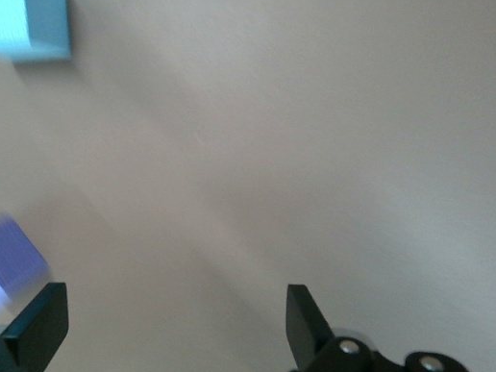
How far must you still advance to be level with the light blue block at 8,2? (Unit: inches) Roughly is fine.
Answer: 4 inches
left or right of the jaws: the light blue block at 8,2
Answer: Left
